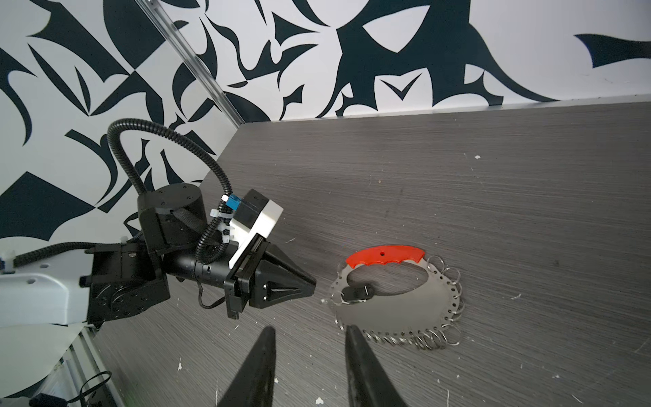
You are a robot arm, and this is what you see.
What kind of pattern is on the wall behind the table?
Dark curved and pointed shapes on white

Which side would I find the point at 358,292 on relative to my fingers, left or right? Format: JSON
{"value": "right"}

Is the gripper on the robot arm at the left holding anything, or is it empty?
Empty

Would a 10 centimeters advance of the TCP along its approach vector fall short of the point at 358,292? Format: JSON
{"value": true}

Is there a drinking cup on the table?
No

